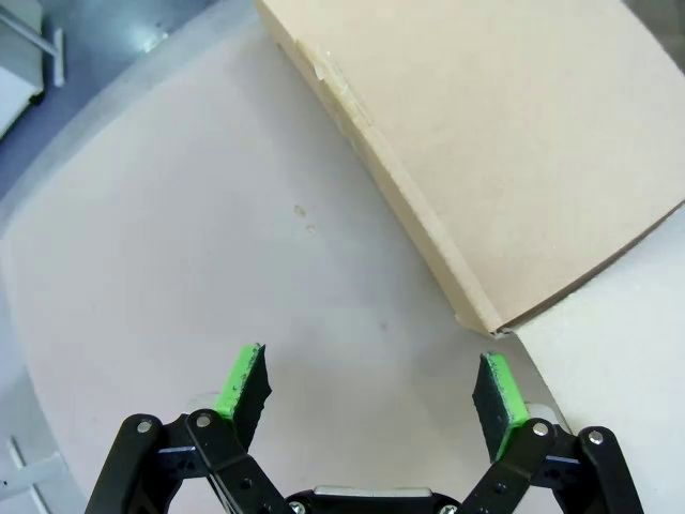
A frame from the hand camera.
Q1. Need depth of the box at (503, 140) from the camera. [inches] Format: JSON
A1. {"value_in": 5.2}

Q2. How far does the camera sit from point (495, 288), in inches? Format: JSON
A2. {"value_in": 5.1}

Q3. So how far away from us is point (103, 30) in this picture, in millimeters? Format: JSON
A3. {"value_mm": 1347}

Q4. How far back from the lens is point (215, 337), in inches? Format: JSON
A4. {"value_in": 10.2}

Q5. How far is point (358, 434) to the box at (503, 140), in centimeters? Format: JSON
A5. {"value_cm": 19.6}

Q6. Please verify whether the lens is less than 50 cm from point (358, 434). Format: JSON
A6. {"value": true}

